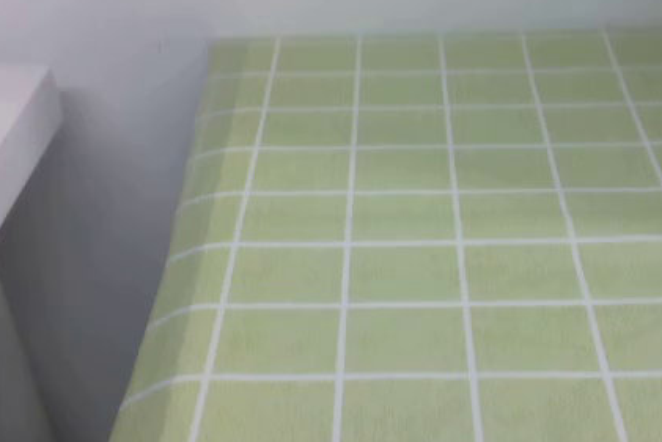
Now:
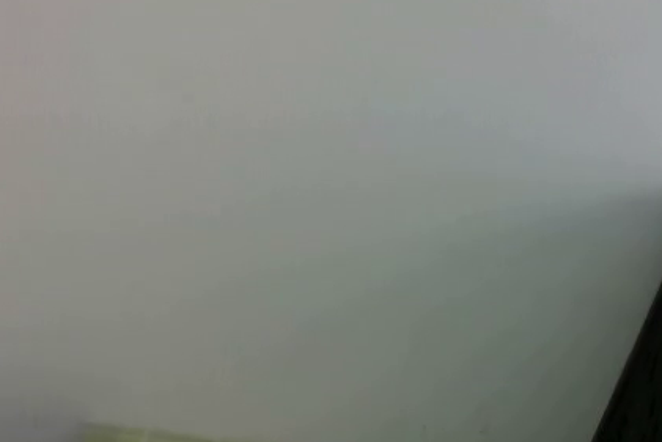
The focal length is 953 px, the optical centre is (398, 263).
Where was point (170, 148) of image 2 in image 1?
out of view
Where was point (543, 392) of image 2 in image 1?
out of view
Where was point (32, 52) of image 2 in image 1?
out of view
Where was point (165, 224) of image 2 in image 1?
out of view
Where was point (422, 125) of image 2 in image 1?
out of view
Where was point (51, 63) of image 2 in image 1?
out of view
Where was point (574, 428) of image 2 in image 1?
out of view
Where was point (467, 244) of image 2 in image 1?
out of view
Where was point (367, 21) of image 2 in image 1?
out of view
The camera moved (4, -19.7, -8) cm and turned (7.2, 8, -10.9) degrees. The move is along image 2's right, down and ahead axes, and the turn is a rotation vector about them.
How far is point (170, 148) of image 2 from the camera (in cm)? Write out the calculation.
In image 1: out of view, so can't triangulate
Estimated depth ≈ 53.9 cm
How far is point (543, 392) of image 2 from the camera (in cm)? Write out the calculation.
In image 1: out of view, so can't triangulate
Estimated depth ≈ 64.5 cm
